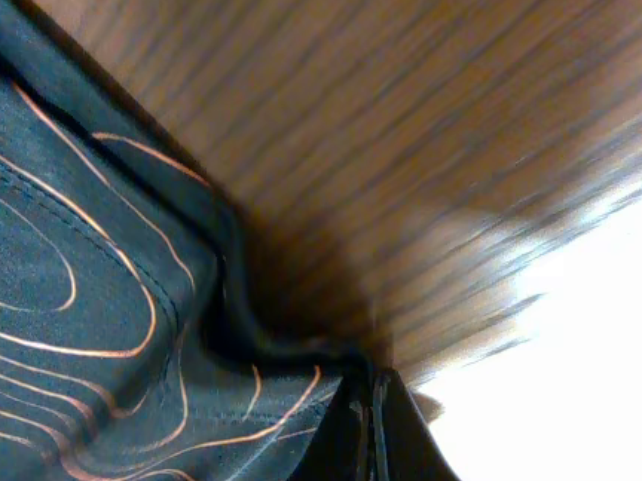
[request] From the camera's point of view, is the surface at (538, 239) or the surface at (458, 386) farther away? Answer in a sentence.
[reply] For the surface at (458, 386) versus the surface at (538, 239), the deeper object is the surface at (458, 386).
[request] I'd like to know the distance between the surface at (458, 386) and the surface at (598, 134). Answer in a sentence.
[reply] In the real scene, the surface at (458, 386) and the surface at (598, 134) are separated by 2.2 inches, point to point.
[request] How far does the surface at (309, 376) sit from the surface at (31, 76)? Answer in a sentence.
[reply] The real-world distance between the surface at (31, 76) and the surface at (309, 376) is approximately 3.0 inches.
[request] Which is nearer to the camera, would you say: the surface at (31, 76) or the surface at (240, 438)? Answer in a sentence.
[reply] Between the surface at (240, 438) and the surface at (31, 76), the nearer to the camera turns out to be the surface at (31, 76).
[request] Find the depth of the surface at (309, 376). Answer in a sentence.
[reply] The surface at (309, 376) has a depth from the camera of 4.0 inches.
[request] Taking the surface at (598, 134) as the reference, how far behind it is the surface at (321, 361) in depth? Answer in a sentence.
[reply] From the camera, the surface at (321, 361) is more distant than the surface at (598, 134) by 1.4 inches.
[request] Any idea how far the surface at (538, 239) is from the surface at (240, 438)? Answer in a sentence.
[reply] The surface at (538, 239) and the surface at (240, 438) are 3.3 inches apart.
